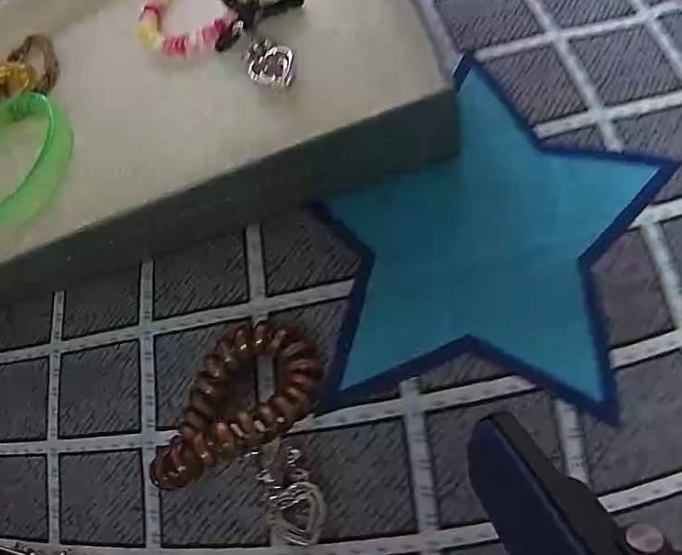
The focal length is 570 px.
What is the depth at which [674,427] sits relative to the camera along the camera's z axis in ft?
0.442

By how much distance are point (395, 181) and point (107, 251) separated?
0.337ft

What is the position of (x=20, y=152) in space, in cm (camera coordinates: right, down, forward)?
(-15.7, -6.2, 24.1)

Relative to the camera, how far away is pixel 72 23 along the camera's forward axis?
0.274m

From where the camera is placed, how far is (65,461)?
0.582ft

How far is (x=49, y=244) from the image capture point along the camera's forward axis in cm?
17.1

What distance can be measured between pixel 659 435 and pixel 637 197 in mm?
72

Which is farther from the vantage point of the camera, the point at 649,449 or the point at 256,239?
the point at 256,239

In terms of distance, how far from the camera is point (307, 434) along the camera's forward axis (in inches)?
6.39

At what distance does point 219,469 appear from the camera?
6.45 inches

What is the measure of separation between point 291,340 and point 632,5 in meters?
0.186

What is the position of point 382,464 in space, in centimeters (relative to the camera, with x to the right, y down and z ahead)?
(1.3, 5.3, 15.4)

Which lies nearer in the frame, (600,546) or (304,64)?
(600,546)

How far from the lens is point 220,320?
183 mm

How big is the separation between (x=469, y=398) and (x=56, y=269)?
0.488ft

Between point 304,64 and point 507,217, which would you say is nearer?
point 507,217

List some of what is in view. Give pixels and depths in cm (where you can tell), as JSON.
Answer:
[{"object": "silver charm", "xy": [271, 67], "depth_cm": 21.0}, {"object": "gold chain", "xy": [9, 71]}, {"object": "pink-yellow bead bracelet", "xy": [186, 6]}, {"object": "shallow grey tray", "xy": [151, 217], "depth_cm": 17.3}, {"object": "green bangle", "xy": [9, 161]}]

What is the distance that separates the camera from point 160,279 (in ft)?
0.642
